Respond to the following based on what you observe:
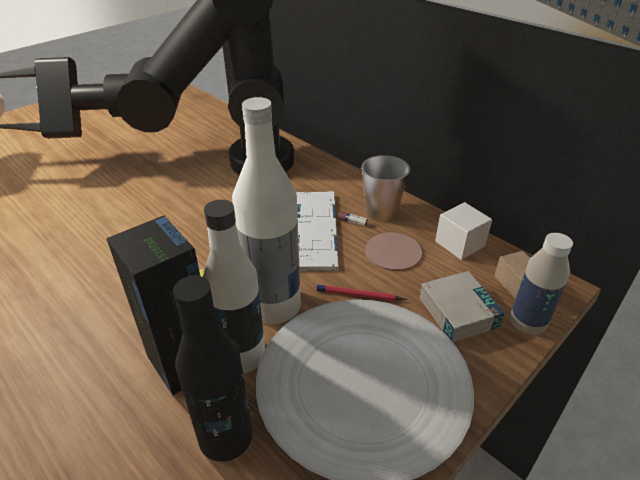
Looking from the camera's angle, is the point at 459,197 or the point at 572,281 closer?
the point at 572,281

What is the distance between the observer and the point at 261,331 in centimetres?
61.6

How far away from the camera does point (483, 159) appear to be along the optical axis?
1070 mm

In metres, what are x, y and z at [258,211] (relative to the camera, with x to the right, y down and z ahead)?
(-0.069, -0.032, 0.574)

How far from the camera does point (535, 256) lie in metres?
0.63

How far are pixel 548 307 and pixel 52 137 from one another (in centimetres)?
84.4

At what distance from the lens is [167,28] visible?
15.220ft

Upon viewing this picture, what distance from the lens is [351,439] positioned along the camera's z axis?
56.0 centimetres

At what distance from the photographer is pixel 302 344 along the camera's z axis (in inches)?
25.74

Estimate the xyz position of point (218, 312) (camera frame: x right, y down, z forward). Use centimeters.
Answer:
(-11.2, 8.0, 56.4)

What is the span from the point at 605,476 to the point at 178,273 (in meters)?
1.51

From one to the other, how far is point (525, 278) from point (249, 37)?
55.9 cm

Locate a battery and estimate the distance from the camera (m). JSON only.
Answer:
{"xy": [352, 218], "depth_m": 0.856}

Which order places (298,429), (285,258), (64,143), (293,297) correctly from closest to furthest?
1. (298,429)
2. (285,258)
3. (293,297)
4. (64,143)

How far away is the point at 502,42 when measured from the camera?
926 millimetres

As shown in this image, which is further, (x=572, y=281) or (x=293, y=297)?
(x=572, y=281)

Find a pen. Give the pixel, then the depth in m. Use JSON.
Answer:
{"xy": [359, 293], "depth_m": 0.726}

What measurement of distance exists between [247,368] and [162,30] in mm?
4657

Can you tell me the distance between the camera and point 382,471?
20.58 inches
